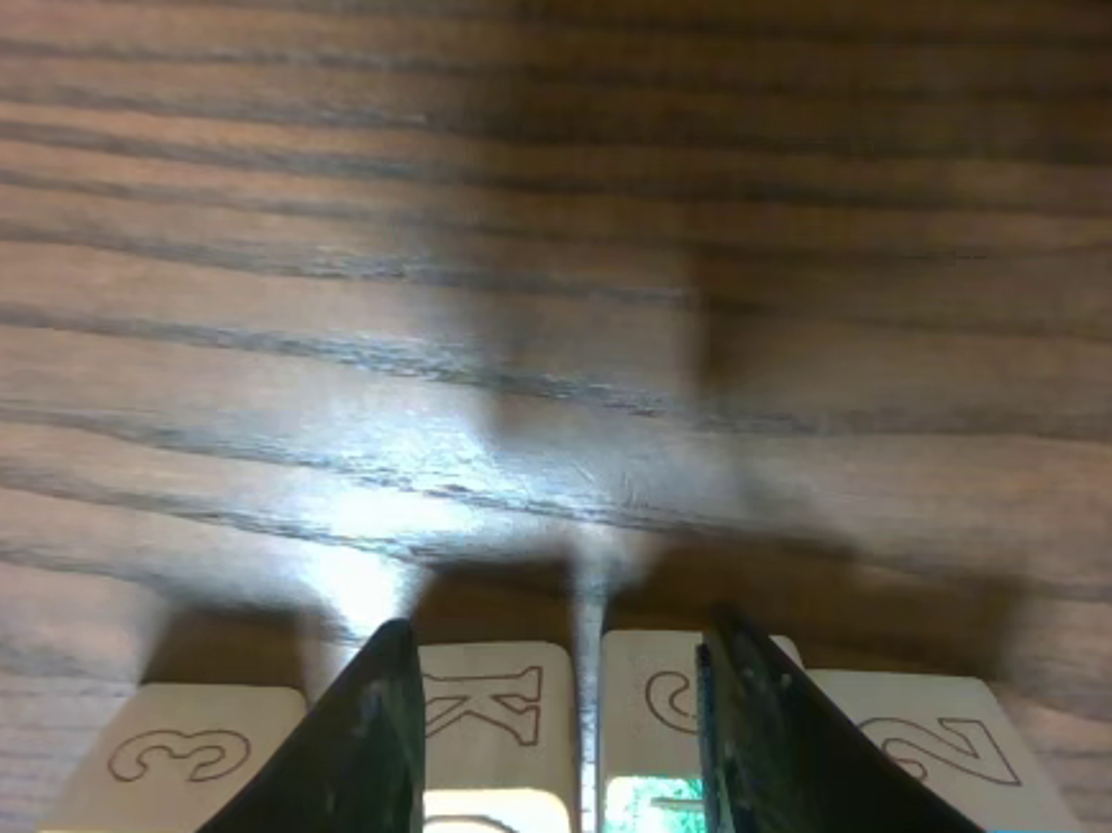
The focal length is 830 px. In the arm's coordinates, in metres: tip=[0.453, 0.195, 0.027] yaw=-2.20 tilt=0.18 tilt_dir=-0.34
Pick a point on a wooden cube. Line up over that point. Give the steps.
Wooden cube: at (503, 736)
Going straight down, the gripper lands at: (549, 550)
Offset right in the image ≈ -0.005 m
Offset up in the image ≈ -0.019 m
Image right, in the arm's axes = (cos(yaw), sin(yaw)) = (cos(-2.20), sin(-2.20)) = (-0.589, -0.808)
Image up, in the arm's axes = (-sin(yaw), cos(yaw)) = (0.808, -0.589)
Move = offset right × image right + offset up × image up = -0.005 × (-0.589, -0.808) + (-0.019) × (0.808, -0.589) = (-0.012, 0.015) m
Target = tip + move = (0.453, 0.195) + (-0.012, 0.015) = (0.441, 0.210) m
Distance to move = √((-0.012)² + 0.015²) = 0.019 m
Already lined up (within 0.02 m)? 0.019 < 0.02, so yes
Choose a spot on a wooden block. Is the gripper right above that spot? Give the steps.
Wooden block: at (190, 739)
Going straight down, the gripper lands at: (549, 550)
Offset right in the image ≈ -0.054 m
Offset up in the image ≈ -0.027 m
Image right, in the arm's axes = (cos(yaw), sin(yaw)) = (cos(-2.20), sin(-2.20)) = (-0.589, -0.808)
Image up, in the arm's axes = (-sin(yaw), cos(yaw)) = (0.808, -0.589)
Move = offset right × image right + offset up × image up = -0.054 × (-0.589, -0.808) + (-0.027) × (0.808, -0.589) = (0.010, 0.060) m
Target = tip + move = (0.453, 0.195) + (0.010, 0.060) = (0.463, 0.255) m
Distance to move = √(0.010² + 0.060²) = 0.061 m
Lined up (within 0.02 m)? 0.061 ≥ 0.02, so no
